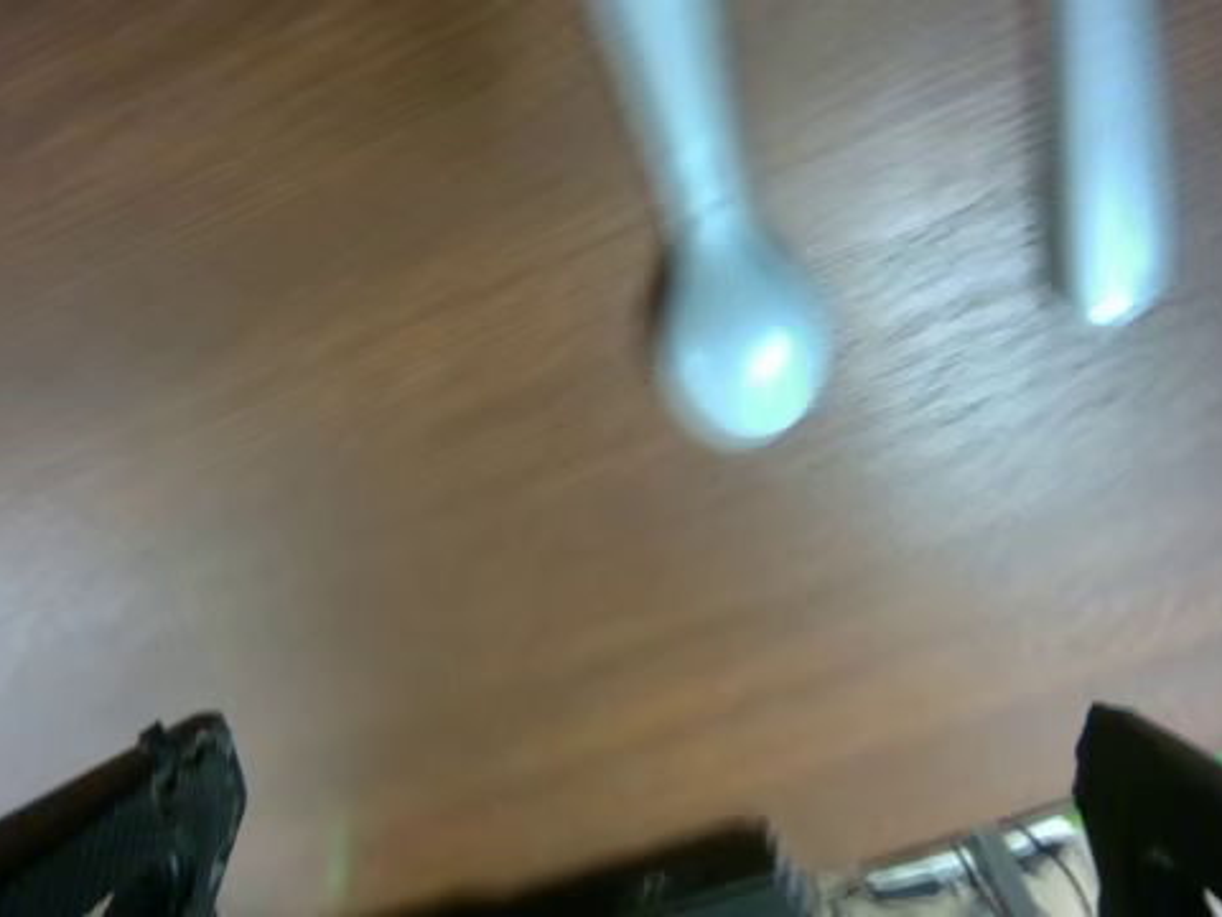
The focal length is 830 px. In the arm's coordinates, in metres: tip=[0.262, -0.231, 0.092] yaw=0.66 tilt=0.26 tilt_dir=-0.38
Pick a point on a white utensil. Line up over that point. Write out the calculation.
White utensil: at (742, 345)
Where the gripper would land: (576, 331)
Offset right in the picture ≈ 0.034 m
Offset up in the picture ≈ -0.001 m
Picture right, in the arm's axes = (cos(yaw), sin(yaw)) = (cos(0.66), sin(0.66)) = (0.790, 0.613)
Picture up, in the arm's axes = (-sin(yaw), cos(yaw)) = (-0.613, 0.790)
Move = offset right × picture right + offset up × picture up = 0.034 × (0.790, 0.613) + (-0.001) × (-0.613, 0.790) = (0.027, 0.020) m
Goal = tip + move = (0.262, -0.231) + (0.027, 0.020) = (0.289, -0.211) m
Distance to move = √(0.027² + 0.020²) = 0.034 m
Lined up before the move (within 0.02 m)? 0.034 ≥ 0.02, so no
